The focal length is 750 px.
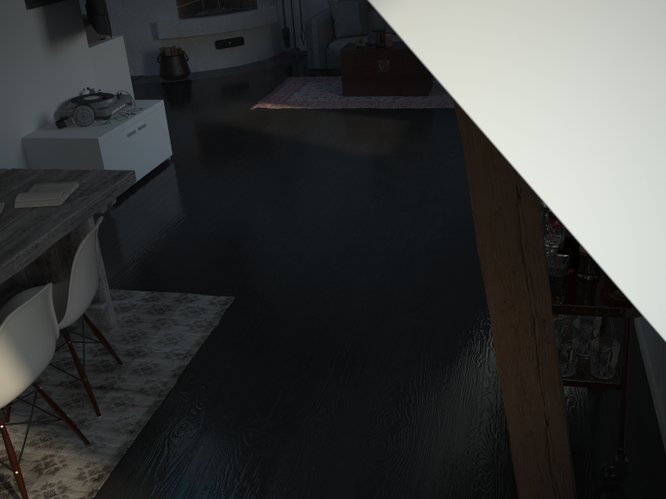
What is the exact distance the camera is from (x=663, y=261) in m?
0.83

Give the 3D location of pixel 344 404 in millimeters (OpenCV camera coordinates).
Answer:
(49, 653, 3156)

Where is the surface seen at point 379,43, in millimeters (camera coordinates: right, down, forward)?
(491, -2152, 7843)

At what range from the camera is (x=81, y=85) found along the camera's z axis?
20.1 feet

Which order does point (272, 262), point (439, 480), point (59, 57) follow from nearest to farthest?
point (439, 480), point (272, 262), point (59, 57)

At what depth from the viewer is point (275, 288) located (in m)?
4.15

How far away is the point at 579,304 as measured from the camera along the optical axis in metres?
2.38

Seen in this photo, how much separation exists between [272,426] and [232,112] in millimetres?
5189

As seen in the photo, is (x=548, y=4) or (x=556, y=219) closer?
(x=548, y=4)

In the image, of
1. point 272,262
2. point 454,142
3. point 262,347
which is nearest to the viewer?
point 262,347

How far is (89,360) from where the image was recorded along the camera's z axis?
11.8 feet

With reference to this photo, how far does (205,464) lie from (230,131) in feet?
15.3

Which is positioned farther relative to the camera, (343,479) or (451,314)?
(451,314)

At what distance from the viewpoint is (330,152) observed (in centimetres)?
631

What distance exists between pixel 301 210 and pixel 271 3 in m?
5.96

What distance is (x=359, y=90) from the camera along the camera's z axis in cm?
797

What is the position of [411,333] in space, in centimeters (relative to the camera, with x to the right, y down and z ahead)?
(38, 41, 363)

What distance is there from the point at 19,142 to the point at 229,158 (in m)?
1.65

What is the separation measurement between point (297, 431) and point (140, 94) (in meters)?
6.58

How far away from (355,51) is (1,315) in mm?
5406

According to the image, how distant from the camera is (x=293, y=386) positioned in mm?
3296

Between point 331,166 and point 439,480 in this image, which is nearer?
point 439,480

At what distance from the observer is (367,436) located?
2.95m
